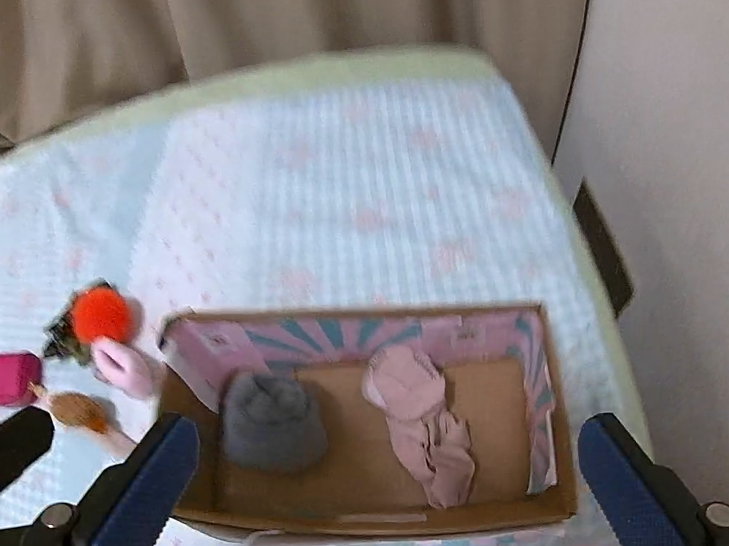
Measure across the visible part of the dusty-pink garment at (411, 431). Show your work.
Real size ≈ 5.4 cm
Edges: (390, 443), (449, 412)
Size in the image = √((449 − 390)² + (443 − 412)²) = 67 px
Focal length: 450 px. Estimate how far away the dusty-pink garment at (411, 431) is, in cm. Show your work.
Depth = focal length × real size ÷ size in the image = 450 × 5.4 ÷ 67 = 36.3 cm
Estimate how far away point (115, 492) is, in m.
0.071
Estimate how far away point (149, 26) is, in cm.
63.6
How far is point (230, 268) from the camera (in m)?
0.477
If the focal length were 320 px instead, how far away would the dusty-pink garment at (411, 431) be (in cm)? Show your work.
Depth = focal length × real size ÷ size in the image = 320 × 5.4 ÷ 67 = 25.8 cm
